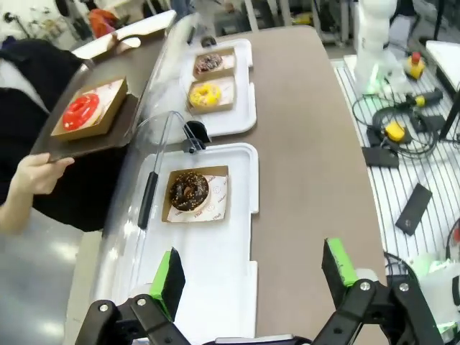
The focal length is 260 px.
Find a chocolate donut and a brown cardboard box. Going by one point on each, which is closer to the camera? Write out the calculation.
Chocolate donut: pixel (211, 61), depth ≈ 81.0 cm
Brown cardboard box: pixel (221, 170), depth ≈ 58.9 cm
Compare the depths: 58.9 < 81.0
Closer to the camera: brown cardboard box
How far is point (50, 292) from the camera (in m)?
1.522
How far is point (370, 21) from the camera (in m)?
0.637
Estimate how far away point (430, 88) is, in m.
0.746
